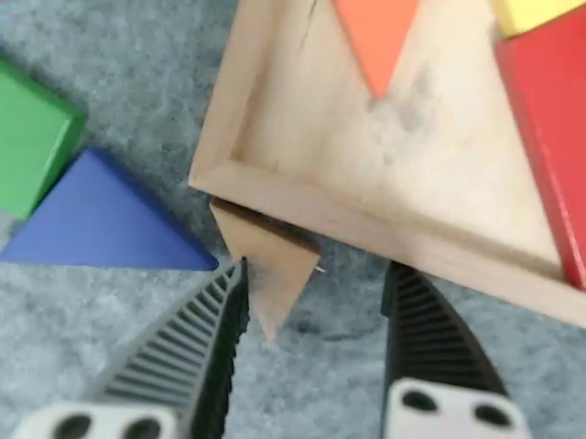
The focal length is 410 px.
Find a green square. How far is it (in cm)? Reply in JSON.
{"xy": [41, 127], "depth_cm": 11.4}
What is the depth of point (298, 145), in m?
0.116
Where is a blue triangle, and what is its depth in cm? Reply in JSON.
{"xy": [96, 219], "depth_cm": 12.0}
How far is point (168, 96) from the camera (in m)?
0.118
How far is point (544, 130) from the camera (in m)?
0.103
